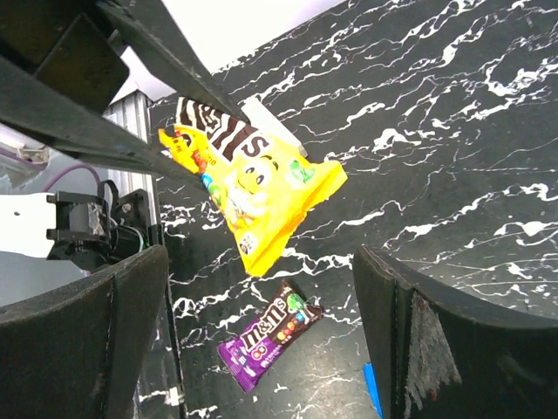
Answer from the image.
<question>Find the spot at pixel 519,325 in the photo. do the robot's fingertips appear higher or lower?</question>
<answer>higher</answer>
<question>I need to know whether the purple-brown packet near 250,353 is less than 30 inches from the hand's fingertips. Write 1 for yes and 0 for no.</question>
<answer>1</answer>
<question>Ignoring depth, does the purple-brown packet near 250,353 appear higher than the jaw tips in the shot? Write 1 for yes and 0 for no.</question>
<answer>0</answer>
